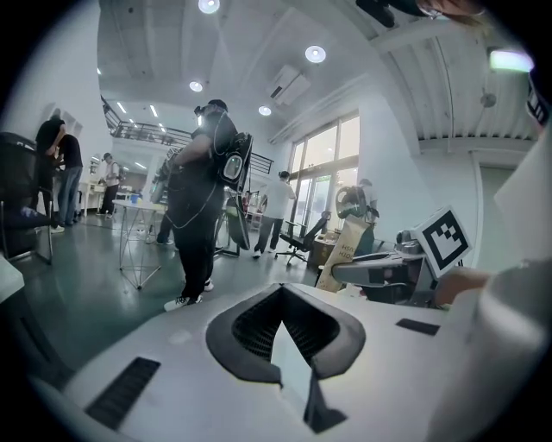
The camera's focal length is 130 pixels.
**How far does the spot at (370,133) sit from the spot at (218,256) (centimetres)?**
approx 399.0 cm

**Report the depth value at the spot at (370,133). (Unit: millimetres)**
That's 2306 mm.

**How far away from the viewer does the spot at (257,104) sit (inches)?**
It's about 168.6 in away.

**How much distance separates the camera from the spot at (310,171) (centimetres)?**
Looks like 434.2 cm.

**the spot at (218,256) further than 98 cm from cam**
yes

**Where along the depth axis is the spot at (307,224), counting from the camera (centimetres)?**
I'd say 420.4 cm.

